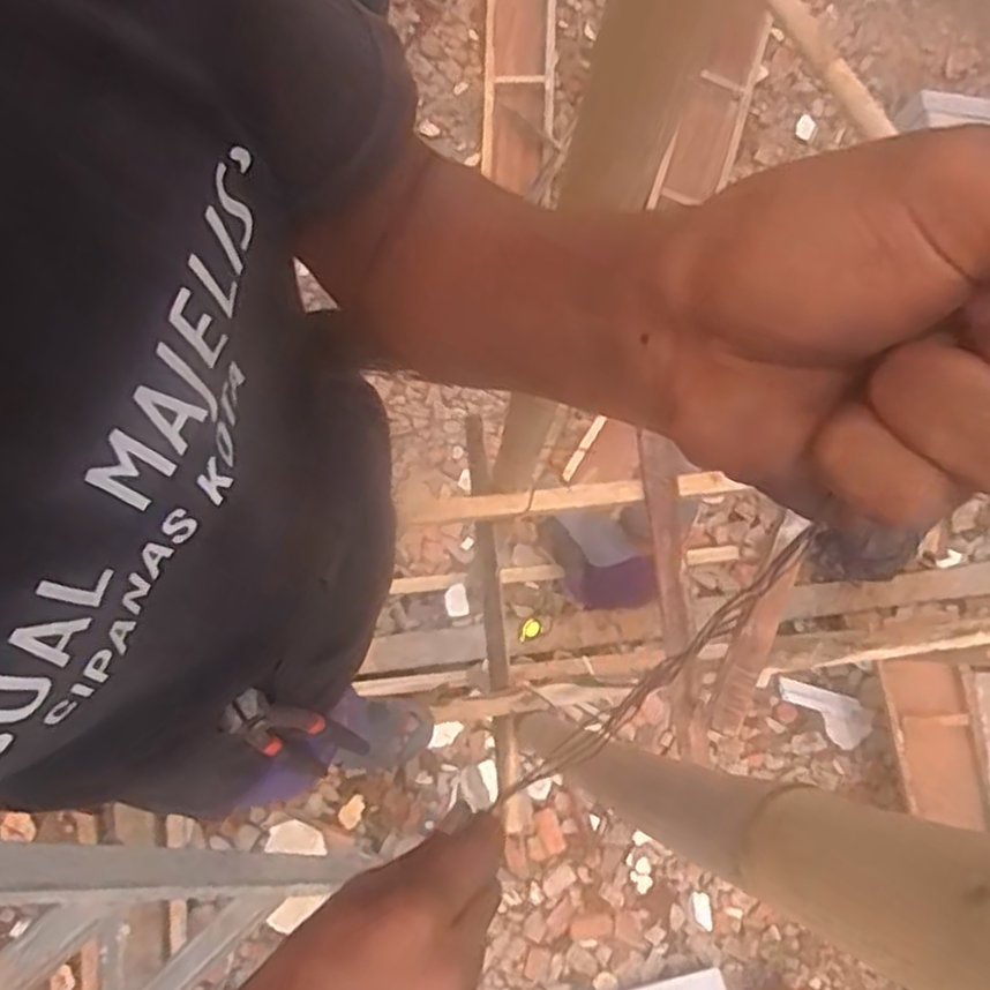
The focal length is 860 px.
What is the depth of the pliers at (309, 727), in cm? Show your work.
Opposite edges: (230, 705), (364, 757)
Real span across the line of sight ≈ 9.6 cm
Span in the image = √((364 − 230)² + (757 − 705)²) = 144 px
Distance from the camera = focal length × real span ÷ span in the image = 860 × 9.6 ÷ 144 = 57.3 cm
